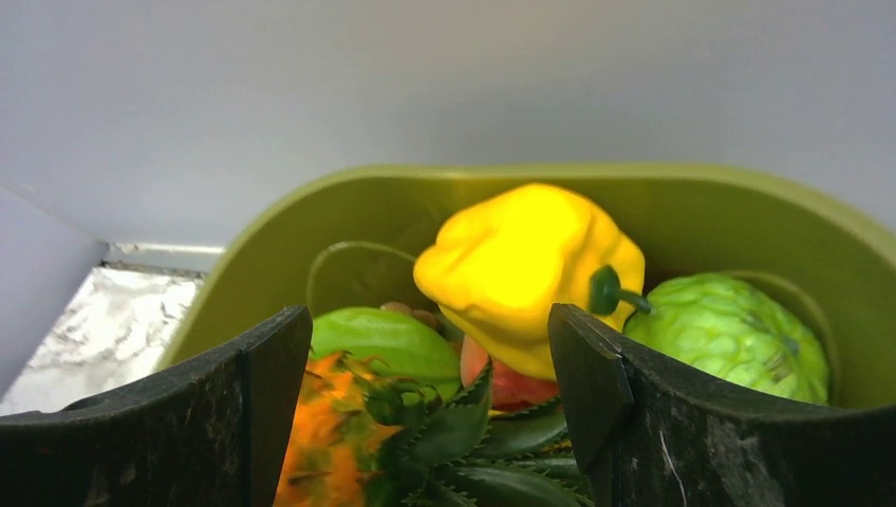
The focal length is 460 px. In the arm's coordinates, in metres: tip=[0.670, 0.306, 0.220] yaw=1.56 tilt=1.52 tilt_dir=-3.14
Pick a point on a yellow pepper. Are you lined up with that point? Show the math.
Yellow pepper: at (524, 245)
Going straight down, the gripper lands at: (473, 372)
Offset right in the image ≈ 0.032 m
Offset up in the image ≈ 0.030 m
Image right, in the arm's axes = (cos(yaw), sin(yaw)) = (cos(1.56), sin(1.56)) = (0.011, 1.000)
Image up, in the arm's axes = (-sin(yaw), cos(yaw)) = (-1.000, 0.011)
Move = offset right × image right + offset up × image up = 0.032 × (0.011, 1.000) + 0.030 × (-1.000, 0.011) = (-0.030, 0.032) m
Goal = tip + move = (0.670, 0.306) + (-0.030, 0.032) = (0.640, 0.338) m
Length of the move = √((-0.030)² + 0.032²) = 0.044 m
Lined up (within 0.02 m)? 0.044 ≥ 0.02, so no
